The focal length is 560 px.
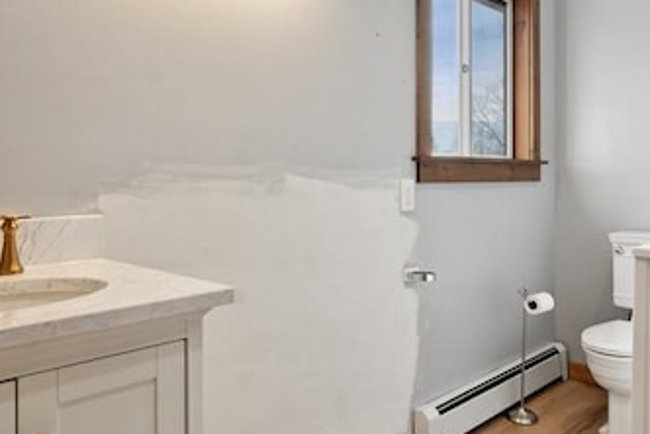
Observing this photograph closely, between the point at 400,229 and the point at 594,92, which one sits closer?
the point at 400,229

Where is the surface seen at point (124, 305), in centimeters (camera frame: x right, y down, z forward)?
(-32, 14, 94)

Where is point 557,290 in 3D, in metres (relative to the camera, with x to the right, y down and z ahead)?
(1.29, 0.40, 3.10)

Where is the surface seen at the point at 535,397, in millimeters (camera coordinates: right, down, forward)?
(1051, 892, 2818)

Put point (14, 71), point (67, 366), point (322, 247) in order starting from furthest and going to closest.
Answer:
point (322, 247) > point (14, 71) > point (67, 366)

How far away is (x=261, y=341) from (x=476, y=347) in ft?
4.03

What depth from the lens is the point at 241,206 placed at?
1.66 meters

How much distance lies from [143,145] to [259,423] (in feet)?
2.93

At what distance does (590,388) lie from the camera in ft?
9.56

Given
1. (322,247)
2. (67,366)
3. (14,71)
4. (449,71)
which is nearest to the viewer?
(67,366)

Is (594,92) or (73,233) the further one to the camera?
(594,92)

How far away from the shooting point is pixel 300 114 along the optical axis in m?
1.79

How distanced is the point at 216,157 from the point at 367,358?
942 millimetres

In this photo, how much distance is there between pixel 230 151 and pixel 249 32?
360 millimetres

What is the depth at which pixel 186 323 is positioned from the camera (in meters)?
1.07

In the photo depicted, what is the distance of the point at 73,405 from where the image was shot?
94 cm

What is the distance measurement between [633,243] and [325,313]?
166 cm

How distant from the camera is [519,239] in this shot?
2822 mm

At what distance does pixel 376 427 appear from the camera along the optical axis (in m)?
2.12

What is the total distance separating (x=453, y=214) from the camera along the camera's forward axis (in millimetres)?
2410

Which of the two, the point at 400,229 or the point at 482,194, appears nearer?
the point at 400,229

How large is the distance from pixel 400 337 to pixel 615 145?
64.0 inches

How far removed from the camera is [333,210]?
191 cm
